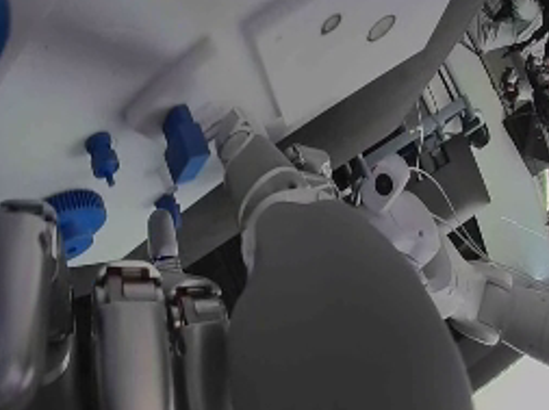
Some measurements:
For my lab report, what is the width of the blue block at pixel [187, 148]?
~0.8 inches

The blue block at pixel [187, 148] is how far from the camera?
~5.0 inches

